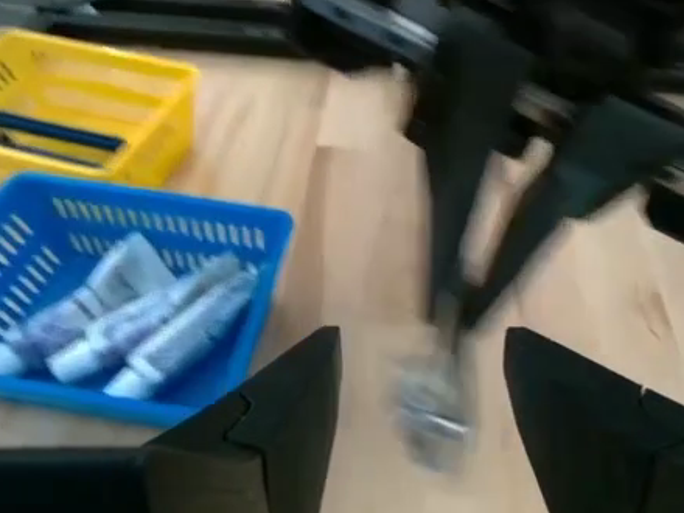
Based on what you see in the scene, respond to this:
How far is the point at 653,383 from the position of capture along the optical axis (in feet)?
0.854

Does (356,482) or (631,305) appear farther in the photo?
(631,305)

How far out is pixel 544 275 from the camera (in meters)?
0.307

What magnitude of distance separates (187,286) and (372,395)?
109mm

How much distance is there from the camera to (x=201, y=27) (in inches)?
18.22

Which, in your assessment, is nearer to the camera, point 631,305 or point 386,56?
point 386,56

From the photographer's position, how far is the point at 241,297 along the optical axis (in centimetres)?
25.7

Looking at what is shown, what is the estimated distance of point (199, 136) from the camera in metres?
0.389

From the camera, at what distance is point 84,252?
1.010ft

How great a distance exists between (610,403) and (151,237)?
267 mm

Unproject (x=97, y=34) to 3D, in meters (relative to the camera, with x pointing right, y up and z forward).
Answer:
(-0.214, 0.194, 0.460)

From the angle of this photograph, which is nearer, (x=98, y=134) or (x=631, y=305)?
(x=631, y=305)

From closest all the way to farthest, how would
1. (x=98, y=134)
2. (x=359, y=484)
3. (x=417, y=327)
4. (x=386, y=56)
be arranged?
(x=386, y=56) < (x=359, y=484) < (x=417, y=327) < (x=98, y=134)

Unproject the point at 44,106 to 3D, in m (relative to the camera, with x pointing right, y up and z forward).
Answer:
(-0.220, 0.111, 0.390)

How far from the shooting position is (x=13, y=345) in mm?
251

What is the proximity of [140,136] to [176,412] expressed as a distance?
174 millimetres

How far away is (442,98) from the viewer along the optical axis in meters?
0.155

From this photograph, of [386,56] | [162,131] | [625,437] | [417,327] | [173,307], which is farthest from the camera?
[162,131]

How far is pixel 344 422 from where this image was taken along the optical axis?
249 millimetres

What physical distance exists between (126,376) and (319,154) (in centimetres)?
20.7

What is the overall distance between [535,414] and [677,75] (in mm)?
477

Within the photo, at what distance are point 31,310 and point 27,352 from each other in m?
0.039

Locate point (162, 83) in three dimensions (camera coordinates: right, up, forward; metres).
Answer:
(-0.123, 0.120, 0.359)
